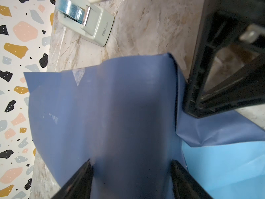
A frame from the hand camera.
Ranking the grey tape dispenser at (x=87, y=22) and the spot at pixel (x=196, y=159) by distance from the camera, which comes out farther?
the grey tape dispenser at (x=87, y=22)
Determine the distance from the grey tape dispenser at (x=87, y=22) to the spot at pixel (x=18, y=176). [inches]
around 24.5 inches
the spot at pixel (x=18, y=176) vs the spot at pixel (x=84, y=160), which is further away
the spot at pixel (x=18, y=176)
